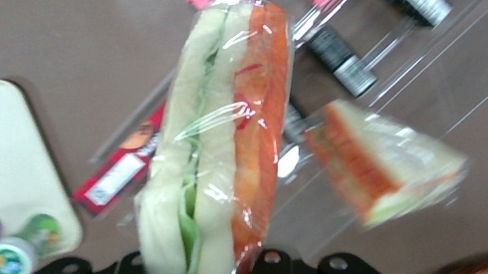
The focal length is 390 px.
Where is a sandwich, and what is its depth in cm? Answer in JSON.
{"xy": [217, 172], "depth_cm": 12.7}
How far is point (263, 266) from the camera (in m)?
0.104
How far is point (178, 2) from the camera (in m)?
0.498
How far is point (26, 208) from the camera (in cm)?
55.7
